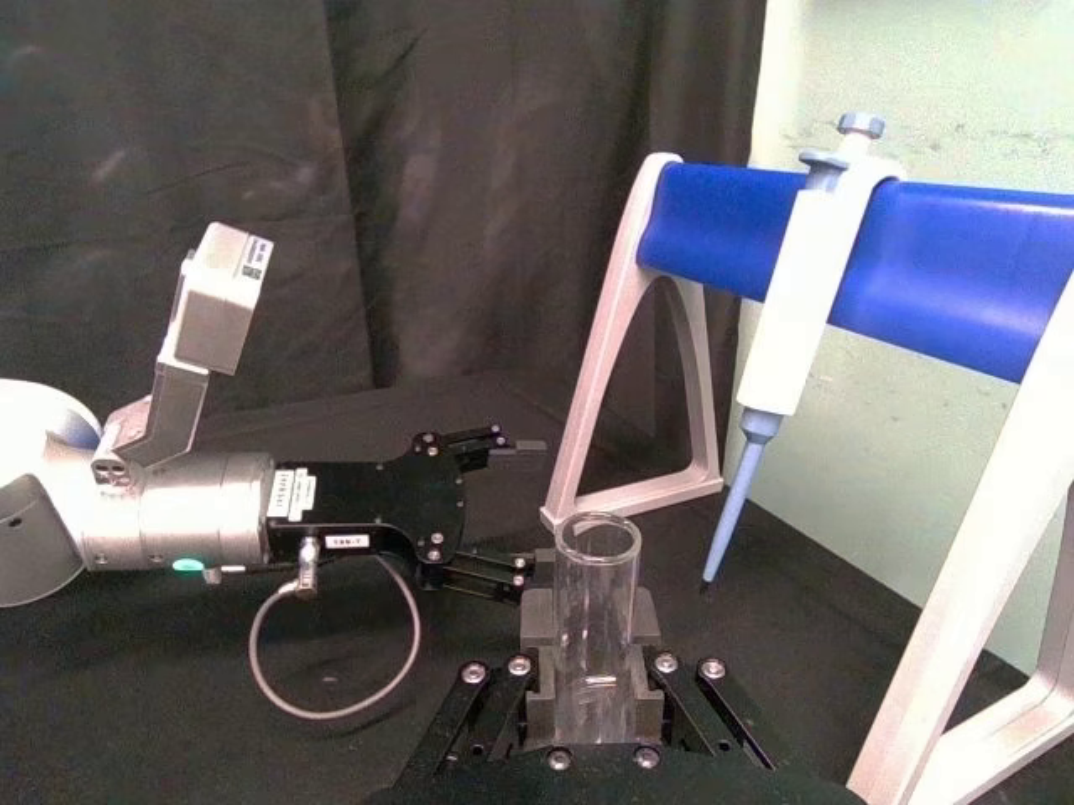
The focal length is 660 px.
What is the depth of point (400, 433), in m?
0.665
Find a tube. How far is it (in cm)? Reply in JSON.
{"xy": [594, 711], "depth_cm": 14.4}
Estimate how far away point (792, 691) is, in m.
0.382
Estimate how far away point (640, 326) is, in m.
0.903
